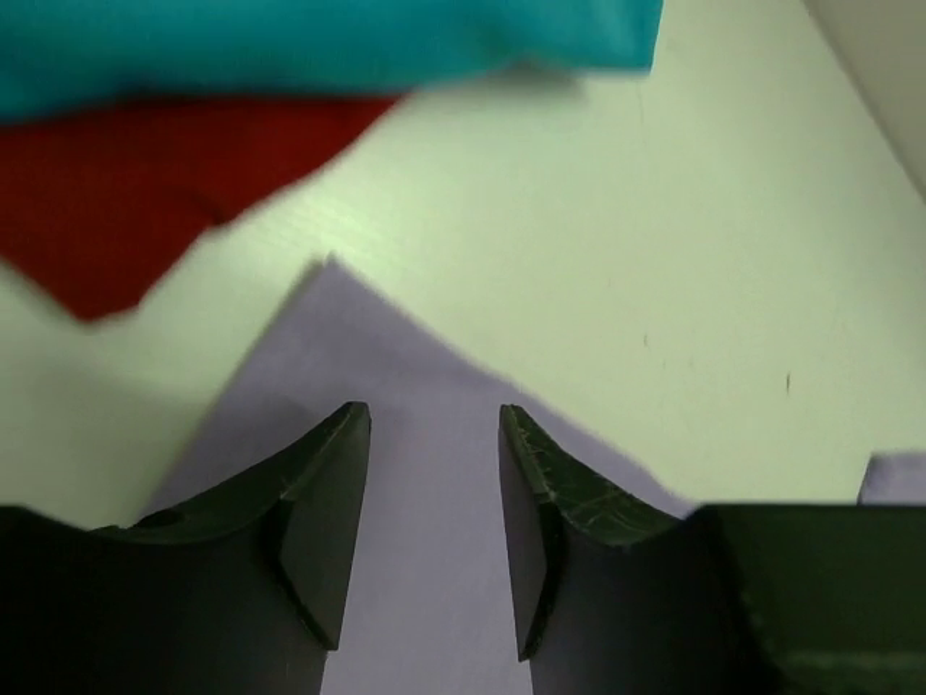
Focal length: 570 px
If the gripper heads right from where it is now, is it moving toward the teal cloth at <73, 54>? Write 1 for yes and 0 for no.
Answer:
0
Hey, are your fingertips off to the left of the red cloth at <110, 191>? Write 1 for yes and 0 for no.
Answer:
0
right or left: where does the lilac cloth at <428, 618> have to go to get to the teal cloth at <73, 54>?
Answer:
Left.
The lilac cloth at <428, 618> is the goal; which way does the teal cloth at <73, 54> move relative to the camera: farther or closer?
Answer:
Farther.
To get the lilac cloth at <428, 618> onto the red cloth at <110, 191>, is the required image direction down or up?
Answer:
Up.
